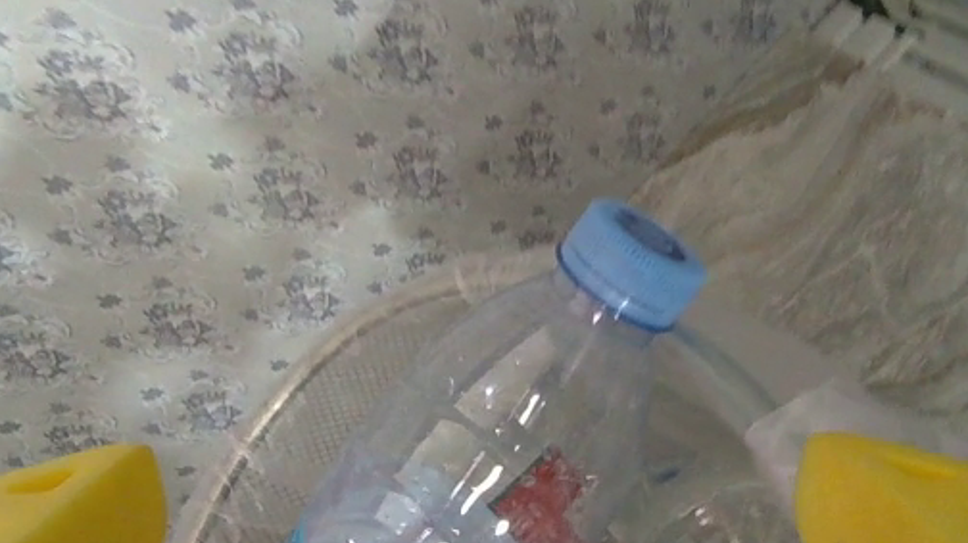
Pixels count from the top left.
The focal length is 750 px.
Is the arm lined up on the blue cap, give or take 2 cm? Answer: no
How far is the bottle at pixel 461,513 displaced sideways from the gripper fingers? Answer: left: 0.3 cm
Where is the bottle at pixel 461,513 vertically relative to where my hand is pointing, in the wrist camera image? Answer: down: 7.1 cm
Tell me whether the jaws would still fall short of the blue cap once pushed 4 cm along their axis. Answer: yes
what is distance of the bottle at pixel 461,513 to the camera Answer: 17.5 cm
